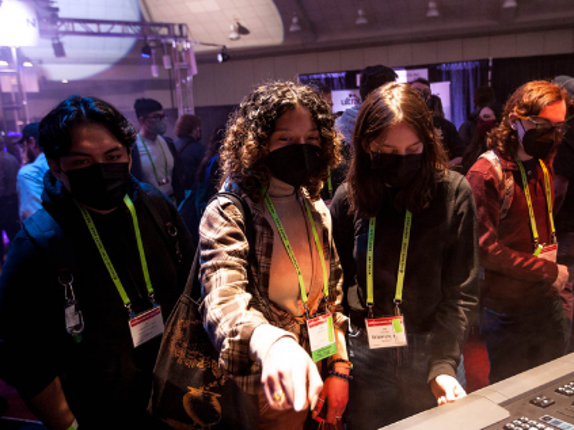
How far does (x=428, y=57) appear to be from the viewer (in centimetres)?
943

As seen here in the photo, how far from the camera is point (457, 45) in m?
9.17

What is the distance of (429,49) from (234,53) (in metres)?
4.72

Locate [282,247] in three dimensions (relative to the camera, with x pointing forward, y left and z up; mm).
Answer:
(1365, 10, -97)

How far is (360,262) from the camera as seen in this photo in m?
1.60

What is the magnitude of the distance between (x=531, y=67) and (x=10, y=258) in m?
9.48

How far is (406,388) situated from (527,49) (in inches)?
359

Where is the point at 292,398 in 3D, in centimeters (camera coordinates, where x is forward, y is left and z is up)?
(84, -1, -34)

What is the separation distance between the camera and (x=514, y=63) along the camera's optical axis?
862 cm

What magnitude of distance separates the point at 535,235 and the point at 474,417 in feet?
3.78

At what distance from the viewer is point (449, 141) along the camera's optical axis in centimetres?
369

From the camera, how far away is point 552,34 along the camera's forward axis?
8389 millimetres

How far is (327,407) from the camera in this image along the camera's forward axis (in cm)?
142

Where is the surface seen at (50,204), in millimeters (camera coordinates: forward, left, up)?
(1494, 722, 33)

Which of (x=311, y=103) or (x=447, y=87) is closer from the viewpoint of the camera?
(x=311, y=103)

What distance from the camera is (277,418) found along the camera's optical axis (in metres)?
1.29

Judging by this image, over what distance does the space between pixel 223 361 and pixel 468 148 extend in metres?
3.32

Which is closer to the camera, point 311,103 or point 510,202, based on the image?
point 311,103

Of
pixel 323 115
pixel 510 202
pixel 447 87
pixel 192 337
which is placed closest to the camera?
pixel 192 337

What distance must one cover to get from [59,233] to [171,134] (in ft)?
39.0

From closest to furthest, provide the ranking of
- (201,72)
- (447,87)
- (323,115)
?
(323,115), (447,87), (201,72)

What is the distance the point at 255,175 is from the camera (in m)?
1.37

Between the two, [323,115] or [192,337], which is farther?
[323,115]
